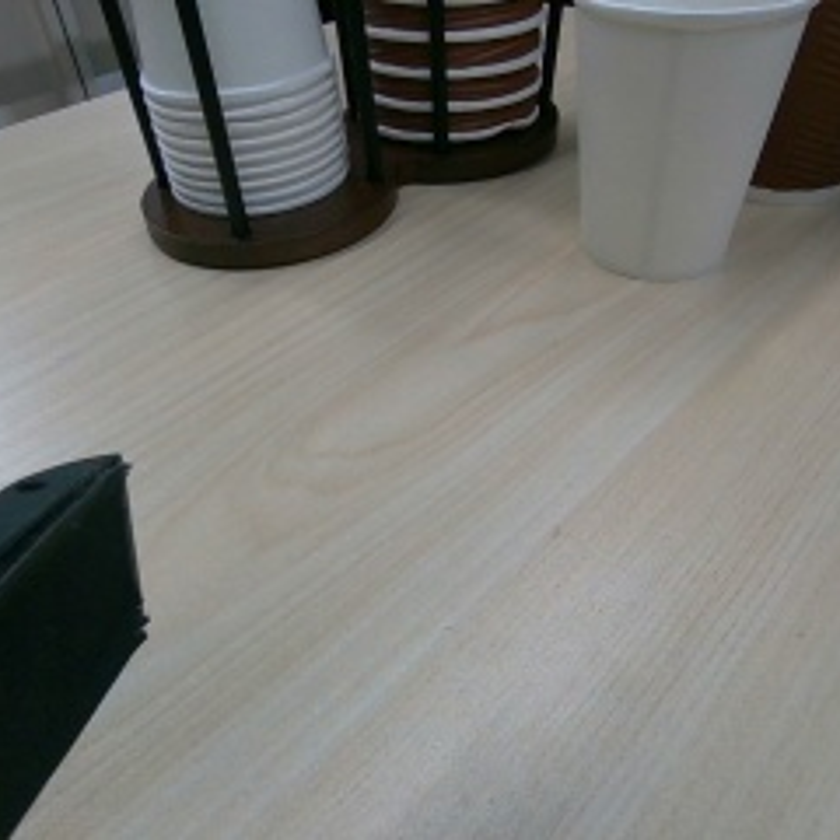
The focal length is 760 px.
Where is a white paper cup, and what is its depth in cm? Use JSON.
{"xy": [684, 61], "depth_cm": 21.6}
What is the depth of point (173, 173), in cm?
29.7
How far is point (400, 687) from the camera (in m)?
0.159
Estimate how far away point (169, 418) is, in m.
0.227
